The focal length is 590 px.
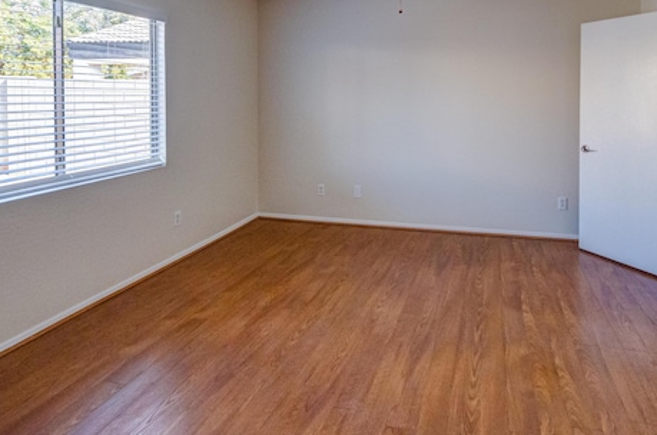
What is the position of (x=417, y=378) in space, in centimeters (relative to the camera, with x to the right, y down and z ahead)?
(43, 77, 278)

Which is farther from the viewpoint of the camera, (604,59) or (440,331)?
(604,59)

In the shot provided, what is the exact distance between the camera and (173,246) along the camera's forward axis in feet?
16.5

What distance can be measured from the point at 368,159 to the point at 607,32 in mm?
2593

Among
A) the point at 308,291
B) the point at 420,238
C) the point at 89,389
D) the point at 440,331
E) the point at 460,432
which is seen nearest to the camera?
the point at 460,432

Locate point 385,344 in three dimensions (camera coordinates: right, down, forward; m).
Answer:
(0.31, 0.70, 3.20)

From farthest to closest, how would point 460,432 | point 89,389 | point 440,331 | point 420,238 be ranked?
point 420,238
point 440,331
point 89,389
point 460,432

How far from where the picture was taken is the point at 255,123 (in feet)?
21.8

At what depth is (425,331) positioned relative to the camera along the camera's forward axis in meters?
3.38

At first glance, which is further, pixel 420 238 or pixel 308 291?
pixel 420 238

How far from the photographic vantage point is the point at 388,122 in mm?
6226

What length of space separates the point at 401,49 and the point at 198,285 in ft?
10.7

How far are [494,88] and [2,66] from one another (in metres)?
4.19

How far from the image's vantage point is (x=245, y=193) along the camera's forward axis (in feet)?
21.2

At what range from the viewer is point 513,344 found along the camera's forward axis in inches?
125

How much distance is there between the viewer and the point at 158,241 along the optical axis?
478 centimetres

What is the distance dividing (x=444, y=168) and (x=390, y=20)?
1587 mm

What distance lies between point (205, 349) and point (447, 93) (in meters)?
3.87

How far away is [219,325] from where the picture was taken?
3545mm

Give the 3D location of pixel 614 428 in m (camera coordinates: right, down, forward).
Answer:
(1.15, 0.85, 2.25)

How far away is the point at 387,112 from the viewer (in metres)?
6.22

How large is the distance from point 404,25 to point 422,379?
4265 mm

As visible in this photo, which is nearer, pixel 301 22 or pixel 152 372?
pixel 152 372
